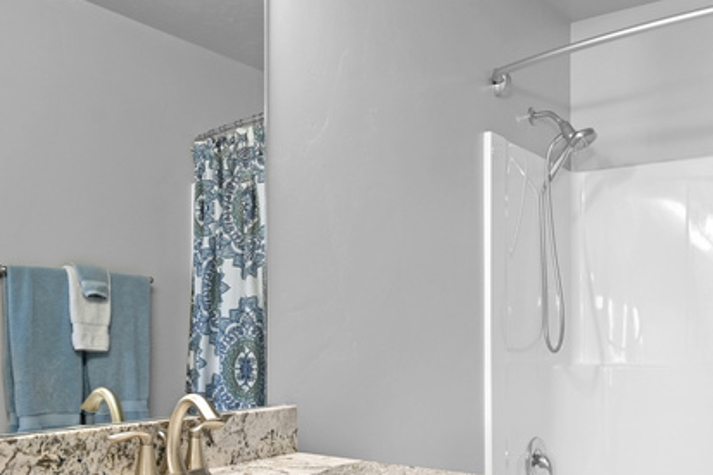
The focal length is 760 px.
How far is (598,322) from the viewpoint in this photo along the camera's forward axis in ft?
9.46

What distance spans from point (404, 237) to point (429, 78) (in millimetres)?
480

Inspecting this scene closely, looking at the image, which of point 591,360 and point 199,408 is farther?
point 591,360

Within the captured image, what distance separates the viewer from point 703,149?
2756mm

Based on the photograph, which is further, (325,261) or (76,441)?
(325,261)

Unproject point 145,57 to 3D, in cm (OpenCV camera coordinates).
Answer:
(-37, -31, 152)

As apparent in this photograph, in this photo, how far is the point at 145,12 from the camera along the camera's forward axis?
1529 mm

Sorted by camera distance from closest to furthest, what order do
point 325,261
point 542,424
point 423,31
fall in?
point 325,261, point 423,31, point 542,424

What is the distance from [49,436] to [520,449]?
1702mm

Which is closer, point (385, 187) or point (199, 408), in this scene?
point (199, 408)

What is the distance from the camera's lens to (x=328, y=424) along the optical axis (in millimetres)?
1757

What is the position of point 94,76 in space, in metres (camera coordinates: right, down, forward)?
(-0.44, -0.26, 1.42)

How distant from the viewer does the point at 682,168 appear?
2777 mm

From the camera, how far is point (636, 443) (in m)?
2.69

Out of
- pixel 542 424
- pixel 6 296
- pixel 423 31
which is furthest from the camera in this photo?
pixel 542 424

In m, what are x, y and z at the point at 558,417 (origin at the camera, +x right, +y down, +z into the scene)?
(0.78, 0.69, 2.79)

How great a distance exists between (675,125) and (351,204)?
60.5 inches

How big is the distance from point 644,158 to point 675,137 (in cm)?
13

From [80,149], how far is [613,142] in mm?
2195

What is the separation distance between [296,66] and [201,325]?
644mm

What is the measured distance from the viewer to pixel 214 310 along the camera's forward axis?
1.55 metres

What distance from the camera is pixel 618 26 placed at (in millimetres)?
3045

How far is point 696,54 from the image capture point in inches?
110
